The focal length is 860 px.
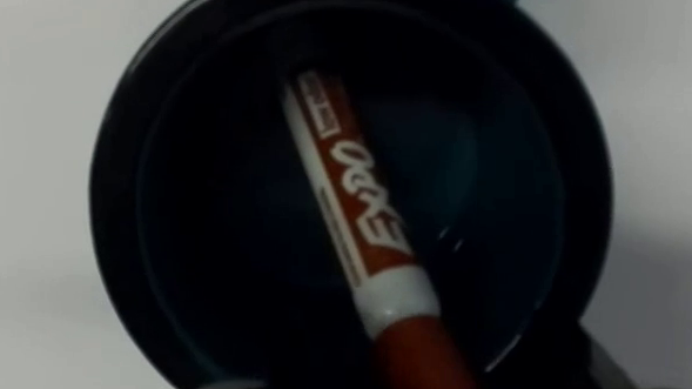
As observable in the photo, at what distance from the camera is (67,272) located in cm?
26.5

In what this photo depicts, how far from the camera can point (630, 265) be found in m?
0.28

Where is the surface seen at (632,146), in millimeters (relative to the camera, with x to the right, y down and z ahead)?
(83, -13, 266)

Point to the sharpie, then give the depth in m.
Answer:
[361,206], 0.192 m

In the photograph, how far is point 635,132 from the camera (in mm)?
265

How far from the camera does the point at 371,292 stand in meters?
0.18

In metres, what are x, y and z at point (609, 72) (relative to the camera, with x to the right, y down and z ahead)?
(0.075, -0.034, 0.261)

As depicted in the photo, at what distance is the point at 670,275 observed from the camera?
0.904 feet

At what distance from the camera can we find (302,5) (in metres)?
0.17

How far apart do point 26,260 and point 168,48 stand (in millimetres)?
129

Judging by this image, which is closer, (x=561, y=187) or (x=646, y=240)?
(x=561, y=187)

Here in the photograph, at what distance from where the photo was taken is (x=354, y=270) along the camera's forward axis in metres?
0.19

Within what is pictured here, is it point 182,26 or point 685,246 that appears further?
point 685,246

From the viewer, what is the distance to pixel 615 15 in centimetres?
25.8

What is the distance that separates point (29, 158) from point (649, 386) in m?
0.21

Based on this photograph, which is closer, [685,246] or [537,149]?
[537,149]

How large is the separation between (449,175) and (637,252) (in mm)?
69

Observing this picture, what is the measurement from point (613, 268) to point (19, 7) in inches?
7.68
